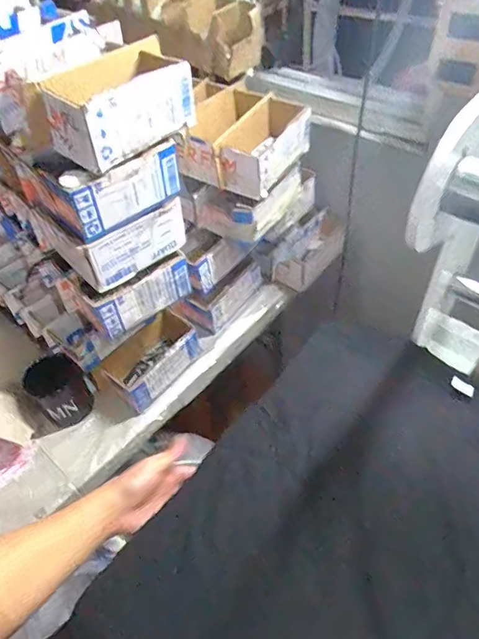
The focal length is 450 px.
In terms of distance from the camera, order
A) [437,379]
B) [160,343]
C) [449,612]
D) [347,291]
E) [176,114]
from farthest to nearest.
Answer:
[347,291], [160,343], [437,379], [176,114], [449,612]

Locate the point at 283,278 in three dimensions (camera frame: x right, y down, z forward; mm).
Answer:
(87, -79, 885)

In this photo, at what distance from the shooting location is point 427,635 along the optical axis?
1.417 feet

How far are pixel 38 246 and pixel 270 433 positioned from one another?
43.8 centimetres

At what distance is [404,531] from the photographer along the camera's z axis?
1.622ft

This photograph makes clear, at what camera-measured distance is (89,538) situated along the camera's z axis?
0.494 m

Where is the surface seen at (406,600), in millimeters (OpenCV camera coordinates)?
(167, 281, 453)

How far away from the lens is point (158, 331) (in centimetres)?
83.4

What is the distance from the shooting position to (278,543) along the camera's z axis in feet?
1.634

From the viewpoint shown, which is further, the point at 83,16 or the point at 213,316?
the point at 213,316

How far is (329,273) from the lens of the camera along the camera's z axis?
99.1cm

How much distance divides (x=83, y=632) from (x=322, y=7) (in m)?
1.083

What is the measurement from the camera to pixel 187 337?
2.510 feet

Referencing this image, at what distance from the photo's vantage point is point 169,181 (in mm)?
592

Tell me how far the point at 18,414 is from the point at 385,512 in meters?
0.563

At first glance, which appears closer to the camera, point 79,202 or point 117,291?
point 79,202

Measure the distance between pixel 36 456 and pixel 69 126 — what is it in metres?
0.511

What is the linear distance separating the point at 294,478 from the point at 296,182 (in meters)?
0.497

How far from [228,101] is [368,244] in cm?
39.7

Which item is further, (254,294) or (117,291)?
(254,294)

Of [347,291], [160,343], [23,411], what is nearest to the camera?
[23,411]

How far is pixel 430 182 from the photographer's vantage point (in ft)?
1.185

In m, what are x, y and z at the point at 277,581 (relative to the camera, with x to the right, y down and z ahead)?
(0.040, 0.276, 0.476)
